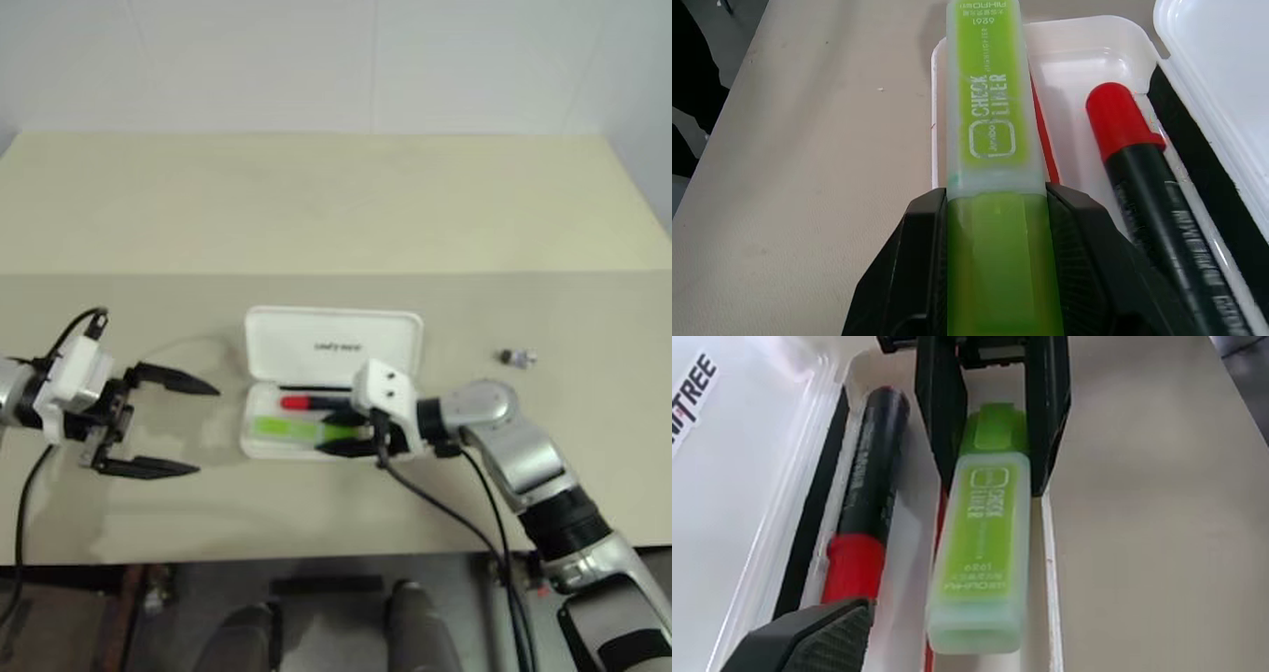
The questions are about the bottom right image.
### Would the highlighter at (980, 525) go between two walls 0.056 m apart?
Yes.

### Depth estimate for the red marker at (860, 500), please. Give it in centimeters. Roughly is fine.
It's roughly 20 cm from the lens.

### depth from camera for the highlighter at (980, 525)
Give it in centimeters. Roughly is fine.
Somewhere near 18 cm.

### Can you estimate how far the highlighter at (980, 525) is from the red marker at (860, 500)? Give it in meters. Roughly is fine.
~0.05 m

